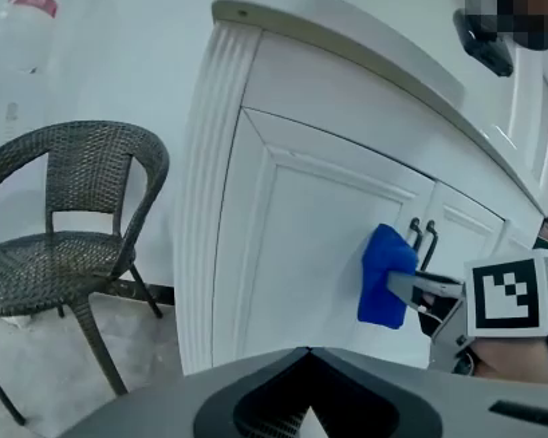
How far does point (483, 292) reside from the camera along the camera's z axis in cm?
10.3

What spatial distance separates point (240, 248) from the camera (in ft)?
0.813

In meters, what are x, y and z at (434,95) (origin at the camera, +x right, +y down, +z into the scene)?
(0.197, -0.171, 0.197)

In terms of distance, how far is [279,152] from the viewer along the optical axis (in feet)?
0.738

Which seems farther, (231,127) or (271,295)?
(271,295)

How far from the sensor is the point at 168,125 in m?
0.644

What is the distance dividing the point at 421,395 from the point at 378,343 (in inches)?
15.63

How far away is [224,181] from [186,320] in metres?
0.201

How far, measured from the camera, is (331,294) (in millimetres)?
290

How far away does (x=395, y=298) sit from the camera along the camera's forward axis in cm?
23.0

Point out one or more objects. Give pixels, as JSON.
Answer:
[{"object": "wicker chair", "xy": [60, 235]}, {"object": "clear bottle", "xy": [26, 26]}]

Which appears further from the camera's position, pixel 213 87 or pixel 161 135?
pixel 161 135

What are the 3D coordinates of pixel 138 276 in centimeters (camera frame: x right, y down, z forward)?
(-45.5, 17.5, 61.2)

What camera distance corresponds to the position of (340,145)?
0.230m

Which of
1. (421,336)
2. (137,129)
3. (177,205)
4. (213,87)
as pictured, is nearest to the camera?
(213,87)

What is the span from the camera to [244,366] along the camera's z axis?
7.9 centimetres

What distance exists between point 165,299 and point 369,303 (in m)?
0.826

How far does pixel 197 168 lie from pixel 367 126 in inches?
8.01
